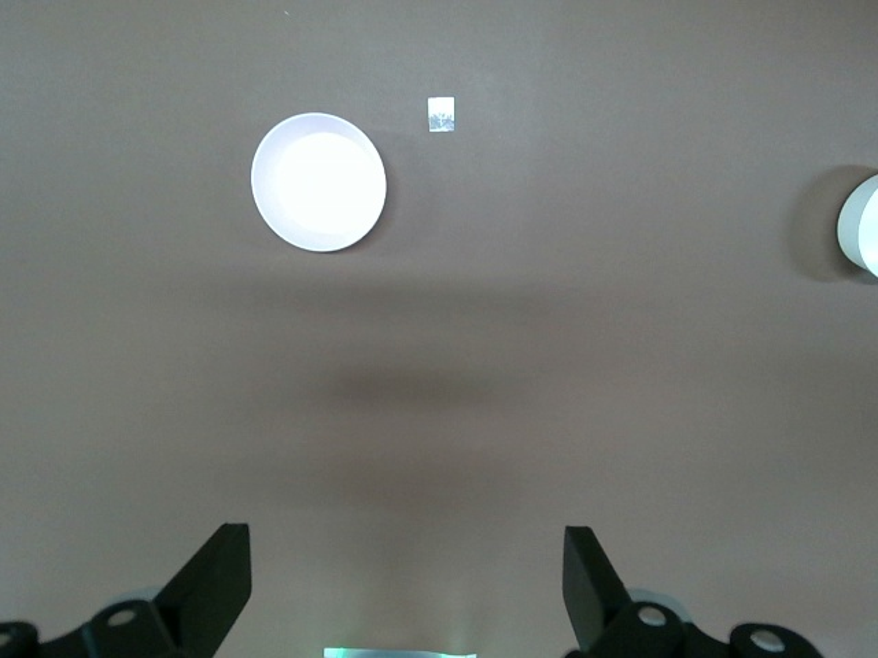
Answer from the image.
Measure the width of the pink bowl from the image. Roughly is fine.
roughly 13 cm
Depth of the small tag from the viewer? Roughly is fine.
roughly 50 cm
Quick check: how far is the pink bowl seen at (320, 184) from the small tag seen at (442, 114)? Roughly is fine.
roughly 13 cm
